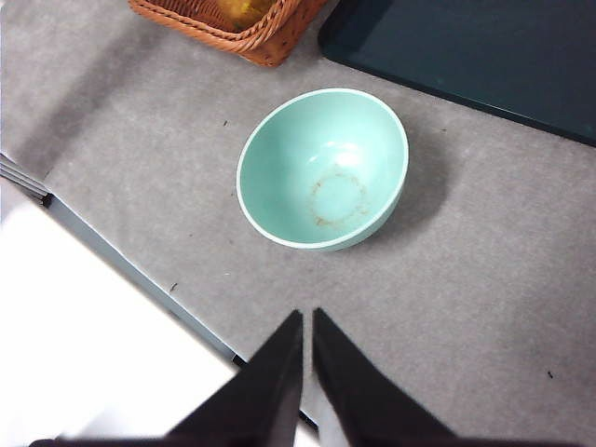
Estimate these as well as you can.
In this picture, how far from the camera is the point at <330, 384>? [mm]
87 millimeters
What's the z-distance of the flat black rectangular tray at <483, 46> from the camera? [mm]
332 millimeters
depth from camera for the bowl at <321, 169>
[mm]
332 millimeters
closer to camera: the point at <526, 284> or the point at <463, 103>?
the point at <526, 284>
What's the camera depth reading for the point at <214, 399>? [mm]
77 millimeters
